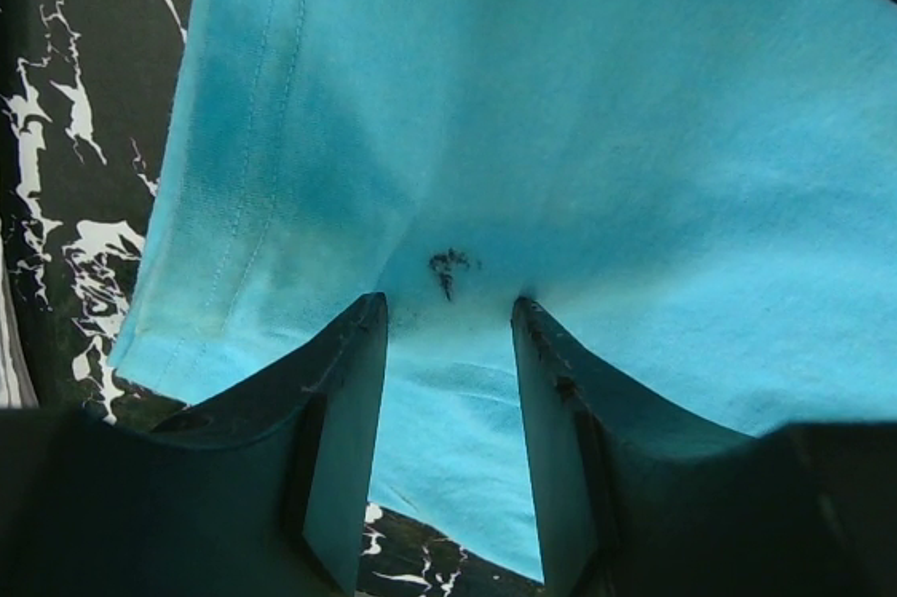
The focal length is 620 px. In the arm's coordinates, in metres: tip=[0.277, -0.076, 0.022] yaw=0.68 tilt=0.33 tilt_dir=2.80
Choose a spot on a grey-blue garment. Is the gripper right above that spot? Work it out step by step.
Grey-blue garment: pixel (506, 56)
Where the gripper would land: (456, 289)
Gap right in the image ≈ 0.009 m
Gap up in the image ≈ 0.060 m
Image right, in the arm's axes = (cos(yaw), sin(yaw)) = (cos(0.68), sin(0.68)) = (0.778, 0.629)
Image up, in the arm's axes = (-sin(yaw), cos(yaw)) = (-0.629, 0.778)
Move = gap right × image right + gap up × image up = 0.009 × (0.778, 0.629) + 0.060 × (-0.629, 0.778) = (-0.031, 0.052) m
New position = tip + move = (0.277, -0.076) + (-0.031, 0.052) = (0.246, -0.024) m
Length of the move = √((-0.031)² + 0.052²) = 0.061 m
Lined up (within 0.02 m)? 0.061 ≥ 0.02, so no
